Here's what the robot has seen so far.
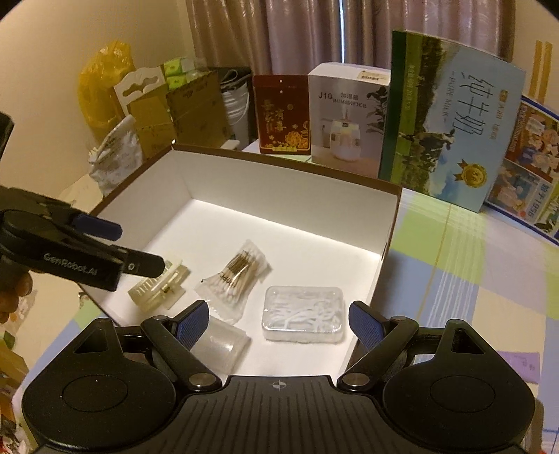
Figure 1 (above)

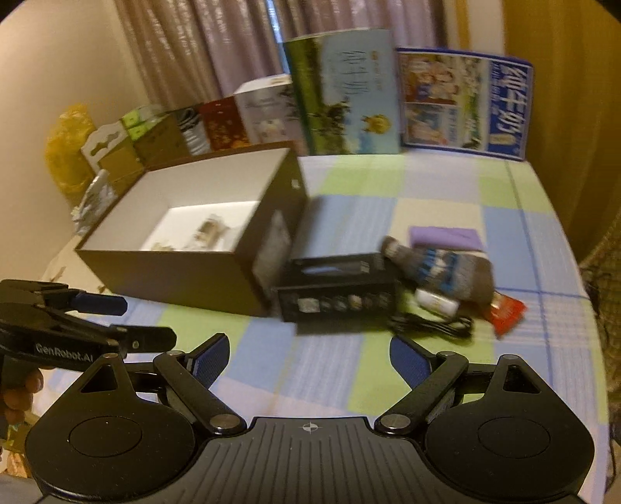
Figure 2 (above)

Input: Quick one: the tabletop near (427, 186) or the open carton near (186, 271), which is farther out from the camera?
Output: the tabletop
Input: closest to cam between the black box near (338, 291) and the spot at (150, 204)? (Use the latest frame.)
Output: the black box near (338, 291)
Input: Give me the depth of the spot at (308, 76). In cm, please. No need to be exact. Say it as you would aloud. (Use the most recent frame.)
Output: forty-seven centimetres
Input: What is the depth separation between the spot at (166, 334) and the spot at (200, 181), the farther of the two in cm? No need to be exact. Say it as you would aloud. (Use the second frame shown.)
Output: thirty-three centimetres
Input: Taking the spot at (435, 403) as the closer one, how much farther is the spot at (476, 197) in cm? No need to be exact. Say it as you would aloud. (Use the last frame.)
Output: thirty-six centimetres
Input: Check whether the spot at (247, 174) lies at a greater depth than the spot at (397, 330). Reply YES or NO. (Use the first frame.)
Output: YES
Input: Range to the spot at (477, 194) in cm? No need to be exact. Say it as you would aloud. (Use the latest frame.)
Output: forty-three centimetres
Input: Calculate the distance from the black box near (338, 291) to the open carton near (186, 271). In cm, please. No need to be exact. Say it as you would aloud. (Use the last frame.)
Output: seventeen centimetres
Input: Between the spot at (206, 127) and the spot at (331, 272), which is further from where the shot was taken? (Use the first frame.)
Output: the spot at (206, 127)
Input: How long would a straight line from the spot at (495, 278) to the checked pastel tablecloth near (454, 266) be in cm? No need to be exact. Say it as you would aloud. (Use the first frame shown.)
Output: eight centimetres
